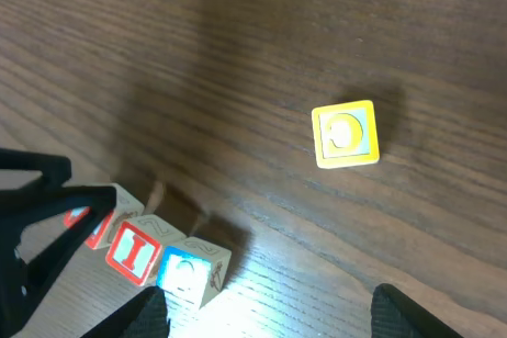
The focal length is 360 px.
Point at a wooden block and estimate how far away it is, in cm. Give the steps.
Position in the image: (195, 260)
Opposite edges: (182, 297), (204, 240)
Span in the image = sqrt((204 - 182)^2 + (297 - 240)^2) = 61 px
Physical span ≈ 3.6 cm
Distance = focal length * physical span / span in the image = 360 * 3.6 / 61 = 21.2 cm
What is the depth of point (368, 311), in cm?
19.9
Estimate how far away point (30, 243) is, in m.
0.269
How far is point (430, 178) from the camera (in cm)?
18.9
